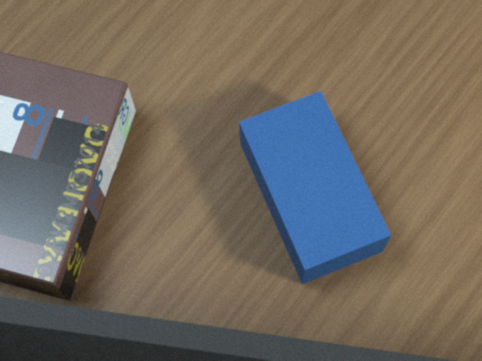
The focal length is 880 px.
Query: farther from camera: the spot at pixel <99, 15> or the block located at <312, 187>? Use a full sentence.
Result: Out of the spot at pixel <99, 15> and the block located at <312, 187>, the one further from the camera is the spot at pixel <99, 15>.
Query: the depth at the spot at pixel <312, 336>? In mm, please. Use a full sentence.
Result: Measured from the camera, the spot at pixel <312, 336> is 352 mm away.
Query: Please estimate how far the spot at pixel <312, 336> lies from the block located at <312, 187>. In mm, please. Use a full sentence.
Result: The block located at <312, 187> lies at a distance from the spot at pixel <312, 336> of about 60 mm.
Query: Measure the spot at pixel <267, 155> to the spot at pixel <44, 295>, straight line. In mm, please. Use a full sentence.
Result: The Euclidean distance from the spot at pixel <267, 155> to the spot at pixel <44, 295> measures 108 mm.
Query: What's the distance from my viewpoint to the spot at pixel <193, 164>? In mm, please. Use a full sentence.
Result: The distance from the camera to the spot at pixel <193, 164> is 378 mm.
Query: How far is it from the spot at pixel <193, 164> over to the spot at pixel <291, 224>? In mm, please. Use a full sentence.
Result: Measured point to point, the spot at pixel <193, 164> and the spot at pixel <291, 224> are 59 mm apart.
